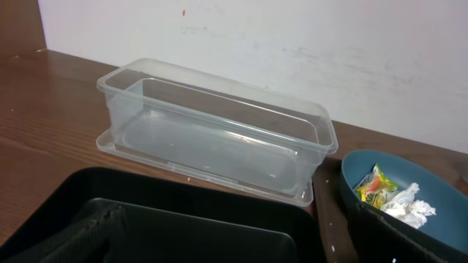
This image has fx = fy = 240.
What is the current distance between the fingertips and the bowl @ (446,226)?
Answer:
0.412 m
What is the current distance between the fingertips and the black tray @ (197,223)?
Answer:
0.198 m
